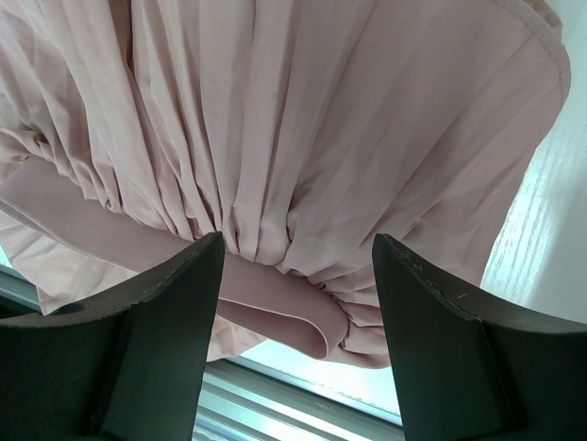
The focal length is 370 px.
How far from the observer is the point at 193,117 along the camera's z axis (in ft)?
0.63

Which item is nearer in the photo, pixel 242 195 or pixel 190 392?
pixel 190 392

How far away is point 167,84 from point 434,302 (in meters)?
0.17

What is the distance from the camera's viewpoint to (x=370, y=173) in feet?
0.58

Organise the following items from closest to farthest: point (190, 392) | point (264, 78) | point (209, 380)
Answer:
point (190, 392) < point (264, 78) < point (209, 380)

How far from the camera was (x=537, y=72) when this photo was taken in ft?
0.51

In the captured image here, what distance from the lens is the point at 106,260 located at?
258 mm

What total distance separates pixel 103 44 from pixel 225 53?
2.70 inches

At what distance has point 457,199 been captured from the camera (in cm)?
17.2

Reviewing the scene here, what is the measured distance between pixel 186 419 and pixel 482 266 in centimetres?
15.2

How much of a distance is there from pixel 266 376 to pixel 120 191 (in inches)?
7.73

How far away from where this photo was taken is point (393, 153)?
17.1cm

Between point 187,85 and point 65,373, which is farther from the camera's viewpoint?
point 187,85

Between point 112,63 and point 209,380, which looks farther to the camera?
point 209,380

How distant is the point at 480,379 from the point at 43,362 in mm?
76

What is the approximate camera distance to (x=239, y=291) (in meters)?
0.23

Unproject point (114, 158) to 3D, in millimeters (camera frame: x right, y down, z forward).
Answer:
(-105, -37, 221)

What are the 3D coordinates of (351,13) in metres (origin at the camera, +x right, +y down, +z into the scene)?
(0.024, -0.087, 0.156)

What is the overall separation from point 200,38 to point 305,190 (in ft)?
0.28

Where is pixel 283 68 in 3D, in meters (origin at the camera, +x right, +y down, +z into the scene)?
(-0.005, -0.069, 0.168)

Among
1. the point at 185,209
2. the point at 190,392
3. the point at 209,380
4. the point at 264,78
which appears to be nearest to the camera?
the point at 190,392

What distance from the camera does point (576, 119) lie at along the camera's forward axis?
0.743 feet

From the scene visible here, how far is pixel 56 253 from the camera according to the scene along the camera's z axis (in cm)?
35.2
